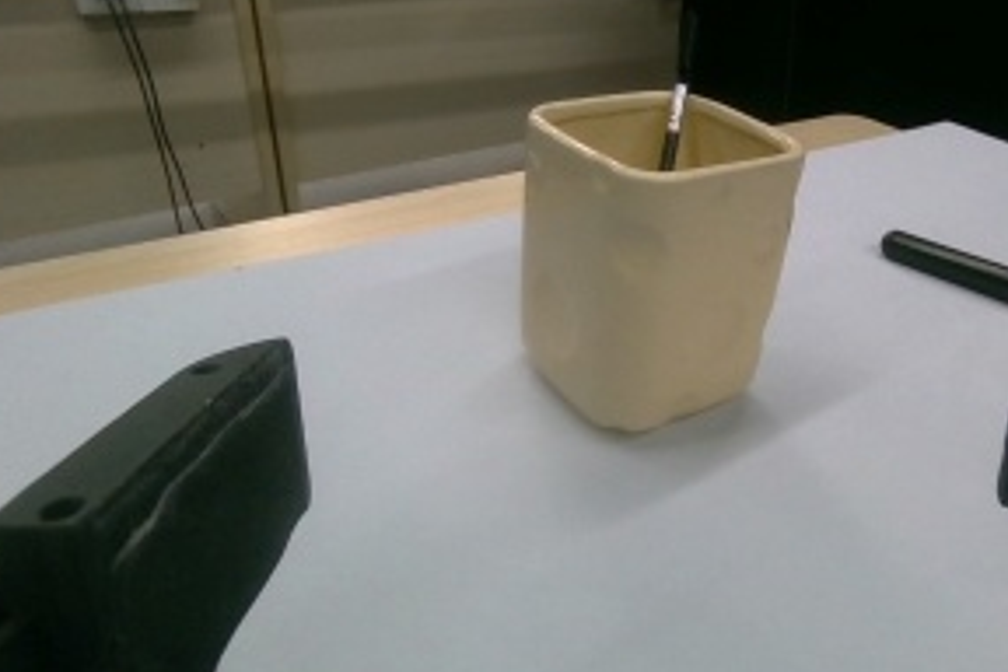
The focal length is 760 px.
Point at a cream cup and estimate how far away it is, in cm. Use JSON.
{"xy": [659, 260], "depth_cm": 24.6}
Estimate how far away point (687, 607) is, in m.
0.231
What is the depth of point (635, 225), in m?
0.240
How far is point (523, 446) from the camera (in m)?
0.287
